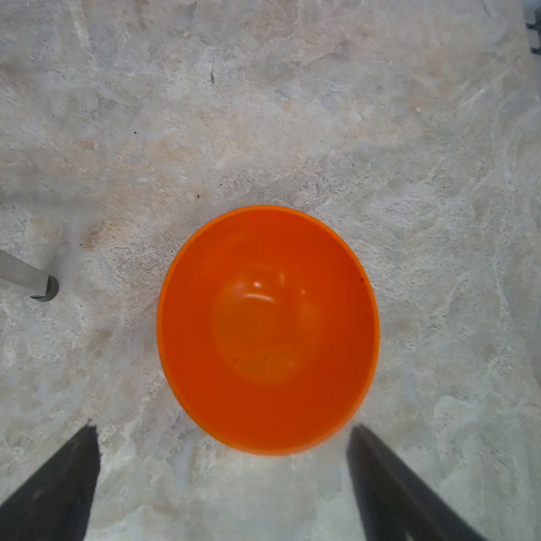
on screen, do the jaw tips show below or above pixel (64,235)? below
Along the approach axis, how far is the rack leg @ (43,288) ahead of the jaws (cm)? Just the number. 9.0
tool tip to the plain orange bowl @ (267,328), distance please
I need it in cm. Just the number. 9.3
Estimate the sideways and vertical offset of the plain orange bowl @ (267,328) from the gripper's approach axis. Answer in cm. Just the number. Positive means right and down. 2.2, 2.4
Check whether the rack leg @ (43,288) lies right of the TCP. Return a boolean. false
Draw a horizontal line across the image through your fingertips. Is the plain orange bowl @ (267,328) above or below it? above
